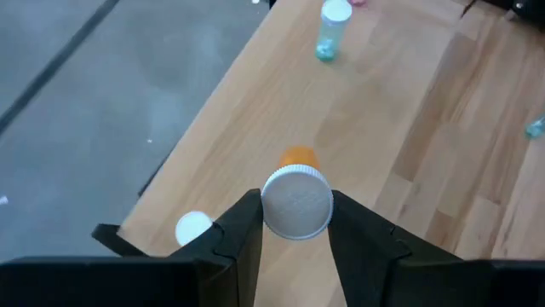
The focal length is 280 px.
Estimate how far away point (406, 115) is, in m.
0.28
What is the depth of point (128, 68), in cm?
145.4
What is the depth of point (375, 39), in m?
0.30
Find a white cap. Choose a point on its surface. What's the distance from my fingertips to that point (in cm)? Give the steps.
Where the fingertips would meet: pixel (299, 204), depth ≈ 11.0 cm
White cap: pixel (295, 193), depth ≈ 9.8 cm
Forward = object depth - fingertip depth = 9.8 - 11.0 = -1.2 cm
Right of the fingertips ≈ -0.2 cm
Down from the fingertips ≈ -0.6 cm
Total distance = √(forward² + right² + down²) = √((-1.2)² + (-0.2)² + (-0.6)²) = 1.4 cm
